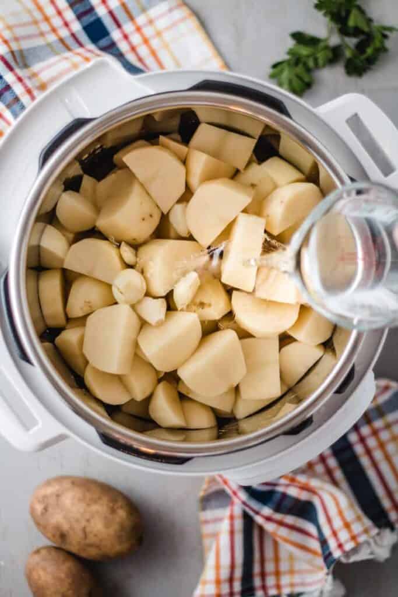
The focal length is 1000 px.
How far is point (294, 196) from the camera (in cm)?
68.8
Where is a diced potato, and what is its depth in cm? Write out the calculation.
Position in the image: (243, 252)
Opposite edges: (235, 288), (250, 215)
Size in pixels = √((250 - 235)² + (288 - 215)²) = 75 px
Actual size ≈ 5.2 cm
Depth = focal length · actual size / size in pixels = 1000 · 5.2 / 75 = 69.3 cm
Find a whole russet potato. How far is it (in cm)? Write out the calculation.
Position in the image: (87, 518)
Opposite edges: (32, 497), (141, 538)
Size in pixels = √((141 - 32)² + (538 - 497)²) = 116 px
Actual size ≈ 9.6 cm
Depth = focal length · actual size / size in pixels = 1000 · 9.6 / 116 = 82.8 cm
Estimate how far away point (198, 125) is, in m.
0.70
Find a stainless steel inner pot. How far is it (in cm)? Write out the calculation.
Position in the image: (32, 338)
Opposite edges: (116, 90), (235, 448)
Size in pixels = √((235 - 116)² + (448 - 90)²) = 377 px
Actual size ≈ 25.1 cm
Depth = focal length · actual size / size in pixels = 1000 · 25.1 / 377 = 66.6 cm
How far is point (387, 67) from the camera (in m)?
0.88
